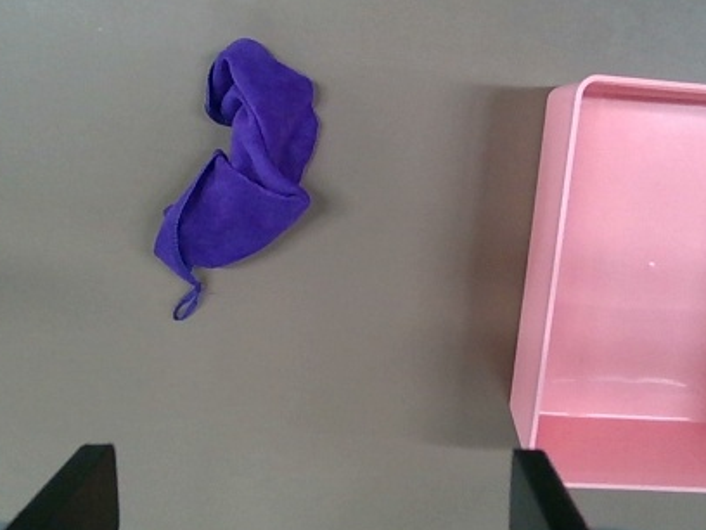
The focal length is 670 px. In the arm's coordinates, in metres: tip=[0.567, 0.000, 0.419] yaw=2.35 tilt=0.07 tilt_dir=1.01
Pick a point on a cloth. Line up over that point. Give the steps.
Cloth: at (244, 200)
Spot straight below the gripper: (340, 199)
Gap right in the image ≈ -0.075 m
Gap up in the image ≈ 0.008 m
Image right, in the arm's axes = (cos(yaw), sin(yaw)) = (cos(2.35), sin(2.35)) = (-0.703, 0.711)
Image up, in the arm's axes = (-sin(yaw), cos(yaw)) = (-0.711, -0.703)
Move = gap right × image right + gap up × image up = -0.075 × (-0.703, 0.711) + 0.008 × (-0.711, -0.703) = (0.047, -0.059) m
Target = tip + move = (0.567, 0.000) + (0.047, -0.059) = (0.614, -0.059) m
Length of the move = √(0.047² + (-0.059)²) = 0.075 m
Lined up before moving (within 0.02 m)? 0.075 ≥ 0.02, so no
